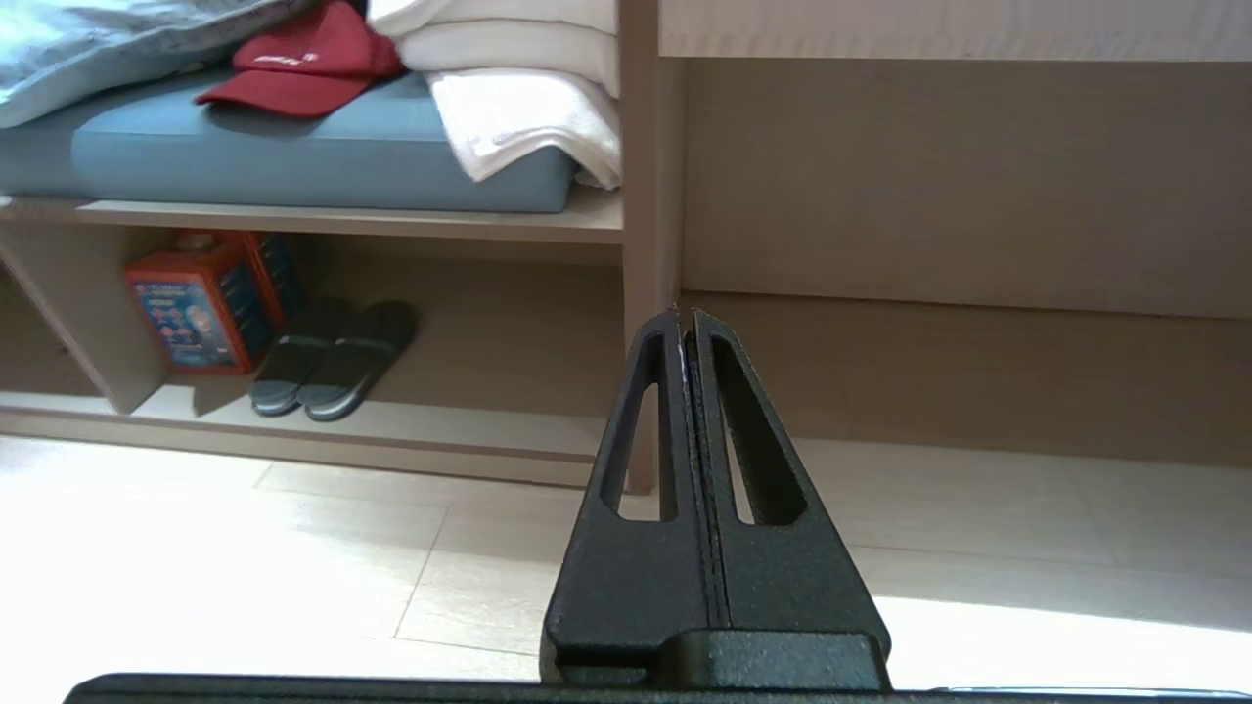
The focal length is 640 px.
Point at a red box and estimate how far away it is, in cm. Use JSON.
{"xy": [193, 286], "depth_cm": 94.6}
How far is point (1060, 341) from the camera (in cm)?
115.4
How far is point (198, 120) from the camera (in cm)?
70.1
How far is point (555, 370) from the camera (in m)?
1.03
